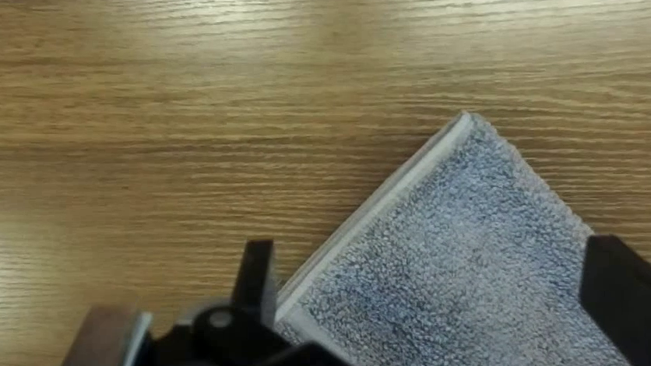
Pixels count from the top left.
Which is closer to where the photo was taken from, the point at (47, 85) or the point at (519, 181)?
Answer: point at (519, 181)
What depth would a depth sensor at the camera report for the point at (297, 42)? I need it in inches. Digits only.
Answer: 11.3
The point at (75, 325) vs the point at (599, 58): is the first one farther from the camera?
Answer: Yes.
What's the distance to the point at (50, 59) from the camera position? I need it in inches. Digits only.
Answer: 12.0
